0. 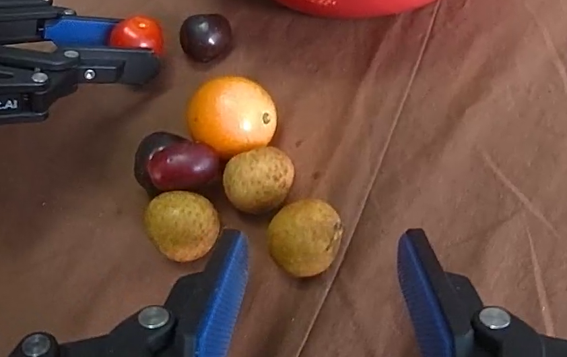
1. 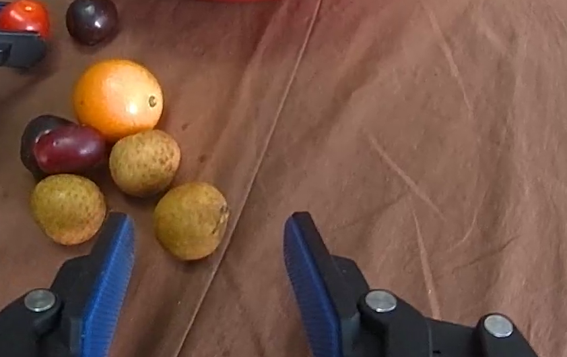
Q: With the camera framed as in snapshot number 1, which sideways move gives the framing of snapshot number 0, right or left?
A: left
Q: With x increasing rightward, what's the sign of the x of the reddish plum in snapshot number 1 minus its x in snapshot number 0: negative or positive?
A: negative
